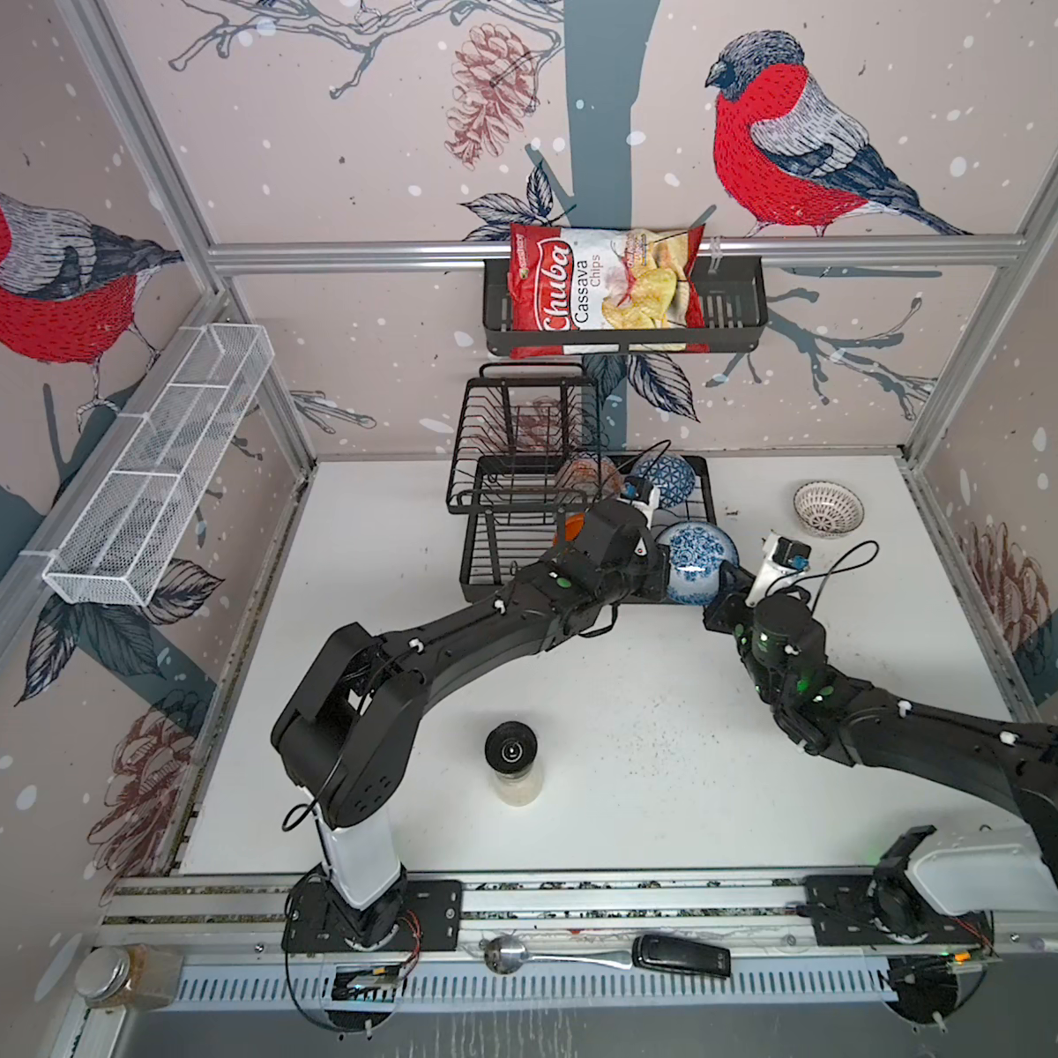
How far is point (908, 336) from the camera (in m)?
1.102
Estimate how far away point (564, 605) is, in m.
0.628
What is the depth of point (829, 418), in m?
1.241
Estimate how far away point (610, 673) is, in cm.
95.4
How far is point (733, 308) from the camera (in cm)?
97.5
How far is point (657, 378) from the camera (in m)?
1.187
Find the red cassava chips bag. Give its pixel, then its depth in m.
(642, 307), 0.906 m
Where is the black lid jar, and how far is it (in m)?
(510, 747), 0.761 m
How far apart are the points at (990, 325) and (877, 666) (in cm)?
58.7
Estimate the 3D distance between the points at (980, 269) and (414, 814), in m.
1.161
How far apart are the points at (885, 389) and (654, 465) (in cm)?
46.3
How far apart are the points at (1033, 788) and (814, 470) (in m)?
0.850
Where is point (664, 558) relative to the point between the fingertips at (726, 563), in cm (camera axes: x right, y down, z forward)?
-9.6, -1.4, -9.1
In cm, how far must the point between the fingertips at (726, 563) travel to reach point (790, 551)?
14.2
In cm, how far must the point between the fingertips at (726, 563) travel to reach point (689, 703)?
21.7
